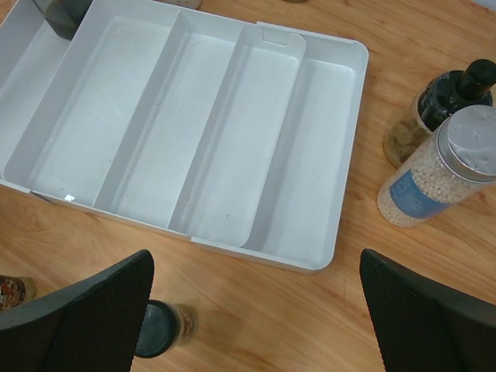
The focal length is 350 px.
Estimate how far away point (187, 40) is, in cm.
43.8
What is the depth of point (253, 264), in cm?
36.6
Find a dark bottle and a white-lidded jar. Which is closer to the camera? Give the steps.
Dark bottle: at (456, 89), depth ≈ 29.0 cm
White-lidded jar: at (478, 146), depth ≈ 24.1 cm
Depths: 24.1 < 29.0
Closer: white-lidded jar
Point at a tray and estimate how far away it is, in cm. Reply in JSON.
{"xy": [193, 125], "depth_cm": 40.6}
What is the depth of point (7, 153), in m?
0.396
